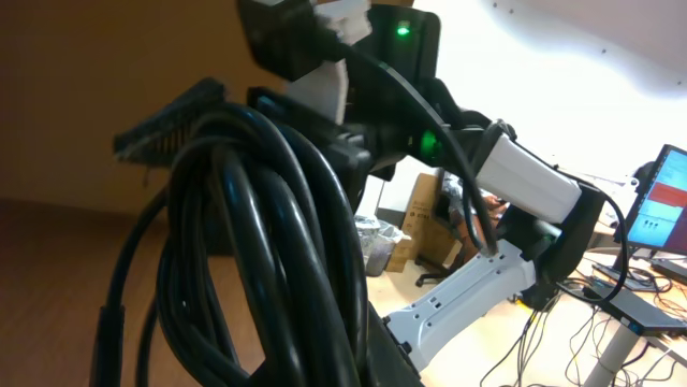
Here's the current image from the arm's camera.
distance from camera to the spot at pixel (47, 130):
75.2 cm
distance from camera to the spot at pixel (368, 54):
24.7 cm
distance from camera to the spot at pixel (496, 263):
44.8 cm
